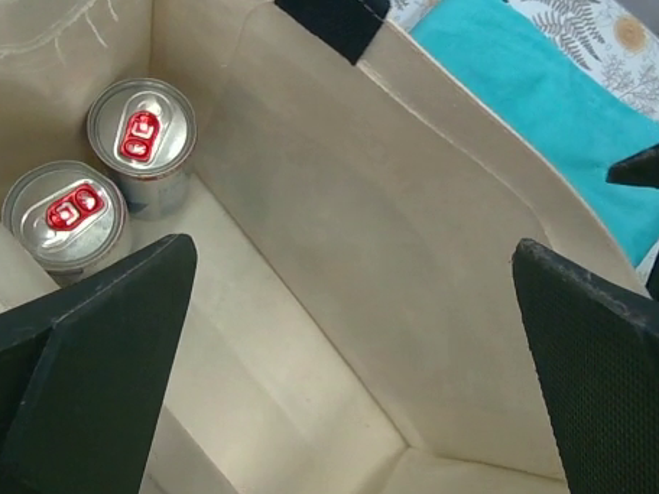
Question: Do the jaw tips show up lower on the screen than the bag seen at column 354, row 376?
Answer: No.

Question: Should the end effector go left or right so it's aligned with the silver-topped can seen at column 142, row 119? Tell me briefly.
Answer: Easy: left.

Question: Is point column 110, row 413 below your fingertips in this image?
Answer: Yes.

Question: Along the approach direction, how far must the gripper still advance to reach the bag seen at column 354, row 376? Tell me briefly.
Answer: Approx. 0.072 m.

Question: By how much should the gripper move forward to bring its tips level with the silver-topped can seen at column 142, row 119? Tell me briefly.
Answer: Something like 0.119 m.

